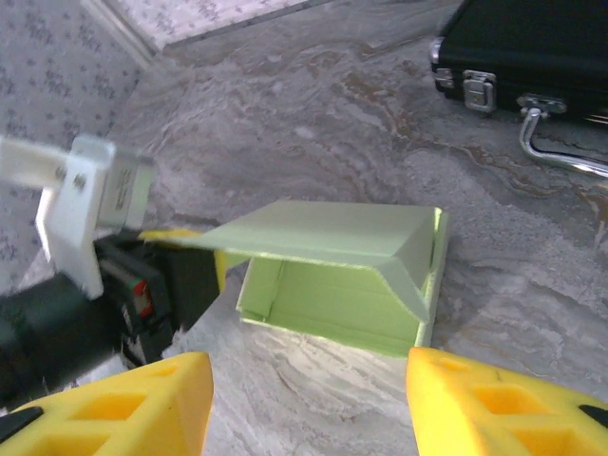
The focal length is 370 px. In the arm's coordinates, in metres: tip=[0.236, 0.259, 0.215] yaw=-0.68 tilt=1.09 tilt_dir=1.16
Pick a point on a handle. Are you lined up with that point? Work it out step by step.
Handle: at (594, 166)
Spot straight below the gripper: (448, 430)
Gap right in the image ~ 0.140 m
Gap up in the image ~ 0.161 m
Image right, in the arm's axes = (cos(yaw), sin(yaw)) = (cos(-0.68), sin(-0.68)) = (0.778, -0.629)
Image up, in the arm's axes = (-sin(yaw), cos(yaw)) = (0.629, 0.778)
Move = gap right * image right + gap up * image up = 0.140 * (0.778, -0.629) + 0.161 * (0.629, 0.778) = (0.210, 0.037) m
Goal = tip + move = (0.236, 0.259) + (0.210, 0.037) = (0.446, 0.296) m
Length of the move = sqrt(0.210**2 + 0.037**2) = 0.213 m
Lined up (within 0.02 m)? 0.213 >= 0.02, so no
